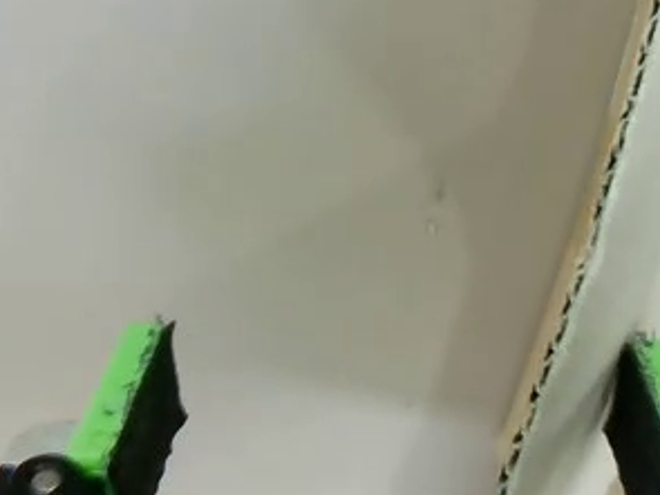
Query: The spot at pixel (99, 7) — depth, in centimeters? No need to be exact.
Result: 29
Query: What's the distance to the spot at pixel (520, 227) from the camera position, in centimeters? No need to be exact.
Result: 31
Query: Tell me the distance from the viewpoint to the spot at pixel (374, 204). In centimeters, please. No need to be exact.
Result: 31
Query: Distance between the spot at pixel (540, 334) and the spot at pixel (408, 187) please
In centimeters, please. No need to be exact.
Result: 8
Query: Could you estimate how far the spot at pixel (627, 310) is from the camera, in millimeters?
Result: 141
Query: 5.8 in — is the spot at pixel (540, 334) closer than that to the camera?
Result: No
